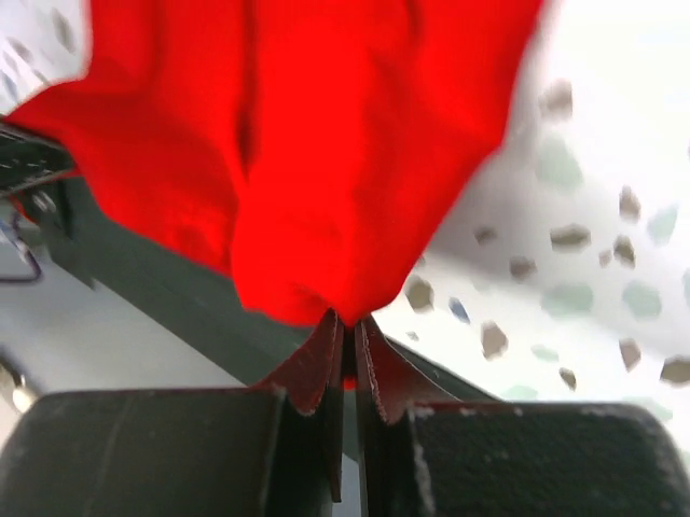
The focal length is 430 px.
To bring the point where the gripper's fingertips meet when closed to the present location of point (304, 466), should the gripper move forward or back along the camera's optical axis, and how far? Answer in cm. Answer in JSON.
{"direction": "back", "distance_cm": 10.0}

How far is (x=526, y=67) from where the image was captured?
144 mm

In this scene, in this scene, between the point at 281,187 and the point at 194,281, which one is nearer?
the point at 281,187

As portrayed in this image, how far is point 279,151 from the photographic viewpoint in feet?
0.686

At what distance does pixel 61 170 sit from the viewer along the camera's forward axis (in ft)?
0.690

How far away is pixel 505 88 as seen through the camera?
0.146m

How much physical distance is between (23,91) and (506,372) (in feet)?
1.264

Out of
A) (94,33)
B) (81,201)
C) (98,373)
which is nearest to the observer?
(94,33)

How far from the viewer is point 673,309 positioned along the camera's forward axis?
15.3 cm

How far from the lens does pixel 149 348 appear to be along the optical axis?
380mm

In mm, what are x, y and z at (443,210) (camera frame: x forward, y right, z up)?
(172, 36, 22)

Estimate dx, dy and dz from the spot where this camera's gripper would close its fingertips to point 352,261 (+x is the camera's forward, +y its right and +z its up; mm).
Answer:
(42, 1, 20)

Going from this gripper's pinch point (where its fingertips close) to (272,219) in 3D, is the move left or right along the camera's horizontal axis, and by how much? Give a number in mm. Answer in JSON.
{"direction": "left", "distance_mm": 40}

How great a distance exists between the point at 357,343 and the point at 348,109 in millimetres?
110

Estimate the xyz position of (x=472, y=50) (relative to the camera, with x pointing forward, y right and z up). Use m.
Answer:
(0.146, 0.041, 0.075)

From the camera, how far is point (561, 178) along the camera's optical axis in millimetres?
154

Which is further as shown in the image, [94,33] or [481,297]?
[94,33]

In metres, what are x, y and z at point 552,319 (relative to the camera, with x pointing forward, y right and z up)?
(0.179, 0.084, -0.023)

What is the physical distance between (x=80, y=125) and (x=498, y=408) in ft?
0.793

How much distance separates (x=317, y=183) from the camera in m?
0.200

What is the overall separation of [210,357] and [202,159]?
0.544 ft

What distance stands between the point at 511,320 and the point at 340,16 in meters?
0.146

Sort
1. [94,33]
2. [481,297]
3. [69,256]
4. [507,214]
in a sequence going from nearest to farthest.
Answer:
1. [507,214]
2. [481,297]
3. [94,33]
4. [69,256]

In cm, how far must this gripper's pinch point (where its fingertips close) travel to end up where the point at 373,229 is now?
5.0

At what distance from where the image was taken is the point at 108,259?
0.346 metres

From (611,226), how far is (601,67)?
0.179 ft

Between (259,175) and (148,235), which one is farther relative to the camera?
(148,235)
